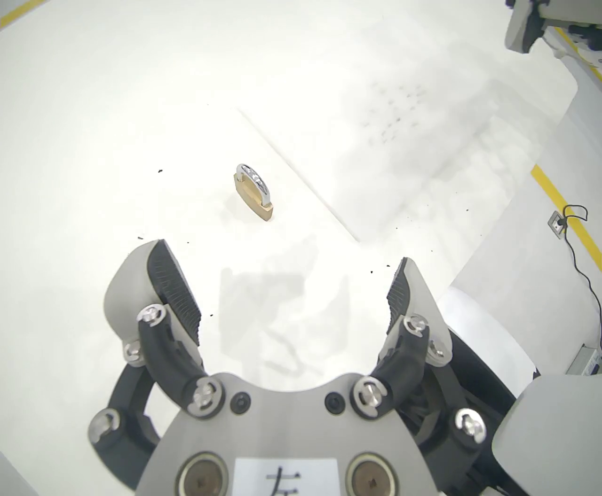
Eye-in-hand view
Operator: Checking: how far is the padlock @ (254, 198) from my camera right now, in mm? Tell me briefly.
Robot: The padlock @ (254, 198) has a depth from the camera of 201 millimeters.
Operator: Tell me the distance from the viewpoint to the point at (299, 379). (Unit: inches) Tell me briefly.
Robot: The point at (299, 379) sits 8.5 inches from the camera.
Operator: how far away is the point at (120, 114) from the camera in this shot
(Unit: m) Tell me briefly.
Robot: The point at (120, 114) sits 0.220 meters from the camera.
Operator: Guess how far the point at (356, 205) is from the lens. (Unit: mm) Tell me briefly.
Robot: In camera coordinates, the point at (356, 205) has a depth of 245 millimeters.
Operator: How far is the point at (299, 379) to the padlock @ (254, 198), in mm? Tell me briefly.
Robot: The distance of the point at (299, 379) from the padlock @ (254, 198) is about 178 millimeters.
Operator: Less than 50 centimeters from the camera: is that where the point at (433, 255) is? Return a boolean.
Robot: true
